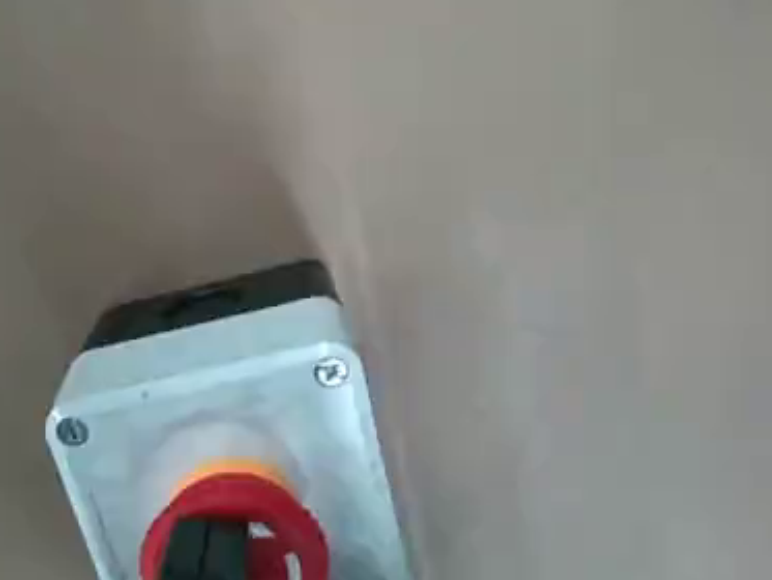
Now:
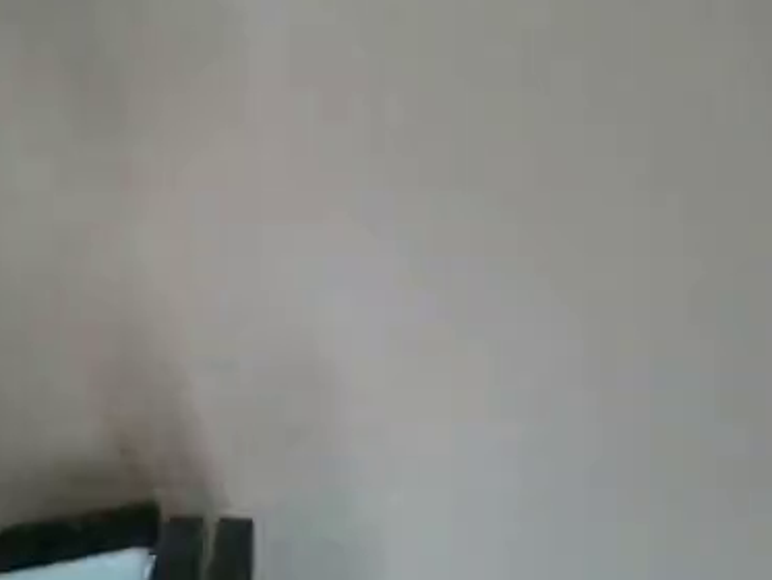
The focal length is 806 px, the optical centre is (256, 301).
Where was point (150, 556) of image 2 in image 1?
[337, 303]
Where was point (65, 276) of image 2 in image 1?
out of view
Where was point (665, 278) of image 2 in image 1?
out of view
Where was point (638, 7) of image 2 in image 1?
out of view
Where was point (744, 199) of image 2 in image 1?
out of view
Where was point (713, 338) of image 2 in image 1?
out of view
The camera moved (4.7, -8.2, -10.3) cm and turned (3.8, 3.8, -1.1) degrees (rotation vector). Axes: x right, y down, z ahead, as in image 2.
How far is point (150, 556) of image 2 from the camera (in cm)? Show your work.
In image 1: (337, 303)
Lens distortion: small
Corrected for the turn = (337, 303) rotated by (-3.8, -3.8, 1.1) degrees = (283, 357)
Shift in y = 357 - 556 = -199 px
Pixels from centre = 357 - 301 = 56 px
Depth = (focal length * move down - pixels from centre * move ahead) / shift = (806 * (-8.2) - 56 * (-10.3)) / (-199) = (-6609.2 - (-576.8)) / (-199) = -6032.4 / (-199) = 30.3 cm
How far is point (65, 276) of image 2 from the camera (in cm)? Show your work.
In image 1: out of view, so can't triangulate
Estimated depth ~ 30.8 cm
